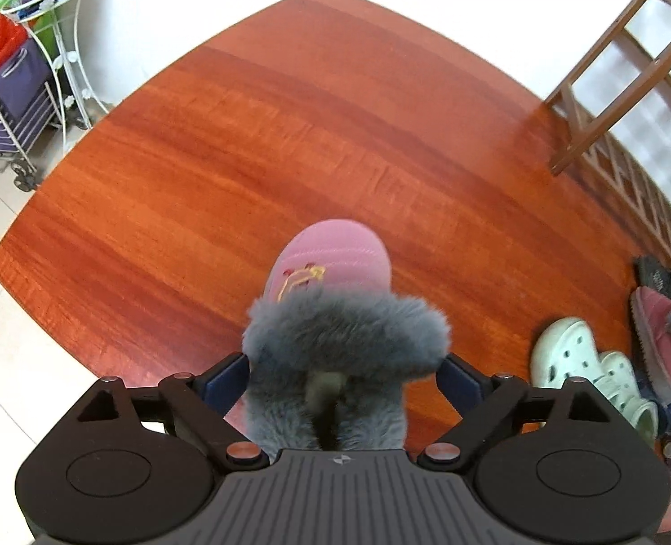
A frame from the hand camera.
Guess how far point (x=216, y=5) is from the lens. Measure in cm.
58.7 centimeters
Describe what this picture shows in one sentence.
A black gripper is positioned around a pink slipper with fluffy grey trim on a reddish-brown wooden surface, with other shoes on the right and a white wire cart in the top left corner.
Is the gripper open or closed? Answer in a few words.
Open, with its jaws apart.
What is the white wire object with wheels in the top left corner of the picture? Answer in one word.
Cart
